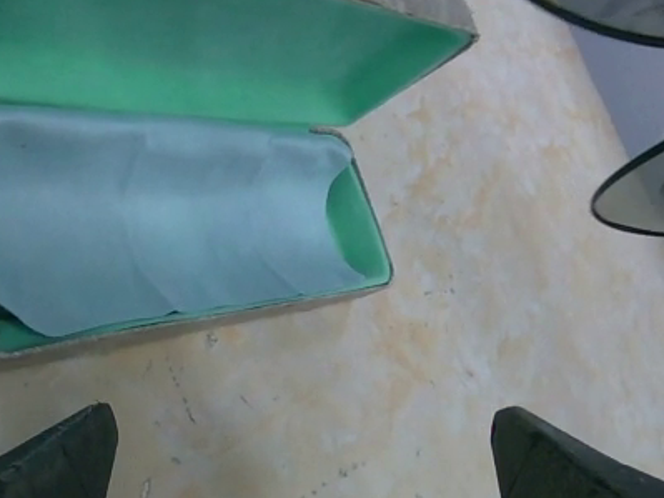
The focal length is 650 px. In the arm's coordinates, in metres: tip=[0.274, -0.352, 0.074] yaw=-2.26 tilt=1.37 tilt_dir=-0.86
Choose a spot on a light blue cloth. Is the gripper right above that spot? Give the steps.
Light blue cloth: pixel (97, 220)
Going straight down, the gripper lands at: (180, 470)
Offset right in the image ≈ -0.039 m
Offset up in the image ≈ 0.063 m
Image right, in the arm's axes = (cos(yaw), sin(yaw)) = (cos(-2.26), sin(-2.26)) = (-0.636, -0.772)
Image up, in the arm's axes = (-sin(yaw), cos(yaw)) = (0.772, -0.636)
Move = offset right × image right + offset up × image up = -0.039 × (-0.636, -0.772) + 0.063 × (0.772, -0.636) = (0.073, -0.010) m
Target = tip + move = (0.274, -0.352) + (0.073, -0.010) = (0.347, -0.362) m
Length of the move = √(0.073² + (-0.010)²) = 0.074 m
Lined up (within 0.02 m)? 0.074 ≥ 0.02, so no
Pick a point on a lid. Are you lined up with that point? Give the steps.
Lid: pixel (278, 30)
Going straight down, the gripper lands at: (180, 470)
Offset right in the image ≈ -0.018 m (measured parallel to the ground, though from here the point appears right of the landing spot)
Offset up in the image ≈ 0.105 m
Image right, in the arm's axes = (cos(yaw), sin(yaw)) = (cos(-2.26), sin(-2.26)) = (-0.636, -0.772)
Image up, in the arm's axes = (-sin(yaw), cos(yaw)) = (0.772, -0.636)
Move = offset right × image right + offset up × image up = -0.018 × (-0.636, -0.772) + 0.105 × (0.772, -0.636) = (0.093, -0.053) m
Target = tip + move = (0.274, -0.352) + (0.093, -0.053) = (0.367, -0.405) m
Length of the move = √(0.093² + (-0.053)²) = 0.107 m
Lined up (within 0.02 m)? 0.107 ≥ 0.02, so no
